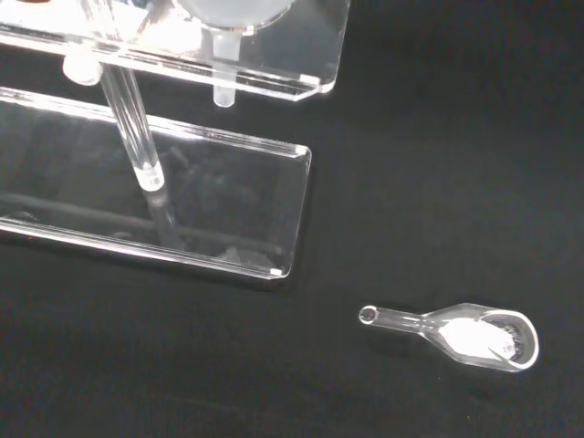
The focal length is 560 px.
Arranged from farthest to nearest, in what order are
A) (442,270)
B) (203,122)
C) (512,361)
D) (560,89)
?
(560,89) > (203,122) > (442,270) > (512,361)

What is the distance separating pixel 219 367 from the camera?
0.327 metres

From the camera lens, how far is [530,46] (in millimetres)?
445

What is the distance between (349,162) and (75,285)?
19.5 centimetres

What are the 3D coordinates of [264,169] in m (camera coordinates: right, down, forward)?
(-0.021, -0.035, 0.379)

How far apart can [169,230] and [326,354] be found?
125mm

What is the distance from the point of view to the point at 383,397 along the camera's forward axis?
32.9 centimetres

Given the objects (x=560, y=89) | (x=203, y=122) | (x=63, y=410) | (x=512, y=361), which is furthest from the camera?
(x=560, y=89)

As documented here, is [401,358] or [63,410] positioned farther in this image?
[401,358]

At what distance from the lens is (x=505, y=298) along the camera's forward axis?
1.182 feet

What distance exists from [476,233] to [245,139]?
170mm

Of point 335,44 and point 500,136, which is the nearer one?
point 335,44

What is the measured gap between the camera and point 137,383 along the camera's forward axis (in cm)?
32.0

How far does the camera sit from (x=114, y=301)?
336 mm

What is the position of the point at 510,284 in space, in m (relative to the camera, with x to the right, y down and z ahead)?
(0.140, 0.042, 0.365)

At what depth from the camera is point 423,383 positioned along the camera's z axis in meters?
0.335

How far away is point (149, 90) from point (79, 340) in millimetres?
178

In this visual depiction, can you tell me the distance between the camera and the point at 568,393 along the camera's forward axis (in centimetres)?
34.0

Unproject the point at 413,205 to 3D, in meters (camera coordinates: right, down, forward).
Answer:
(0.081, -0.010, 0.380)

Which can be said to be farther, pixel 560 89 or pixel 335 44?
pixel 560 89

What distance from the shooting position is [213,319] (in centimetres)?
33.7

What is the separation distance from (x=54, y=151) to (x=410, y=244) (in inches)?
9.55

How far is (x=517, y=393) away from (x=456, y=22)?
0.933 feet
